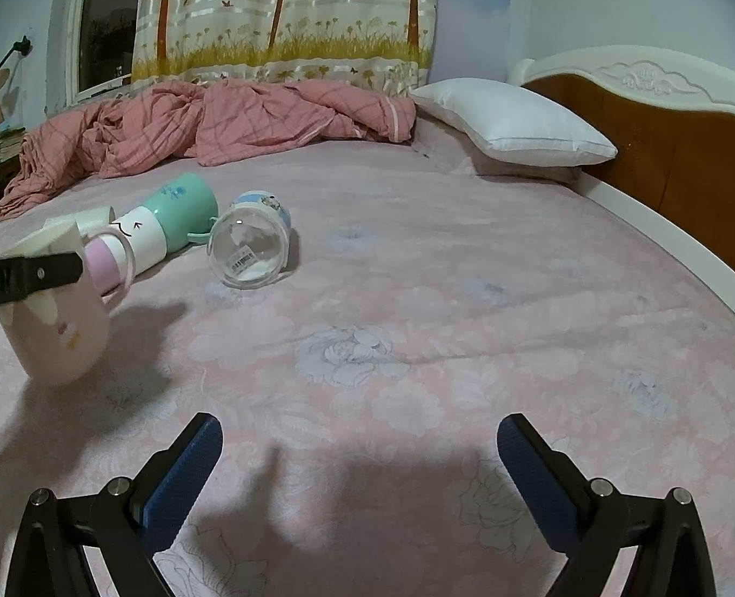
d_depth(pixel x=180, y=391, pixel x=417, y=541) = 3 in.
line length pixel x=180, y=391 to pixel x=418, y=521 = 7 in.
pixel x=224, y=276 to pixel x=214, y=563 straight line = 10 in.
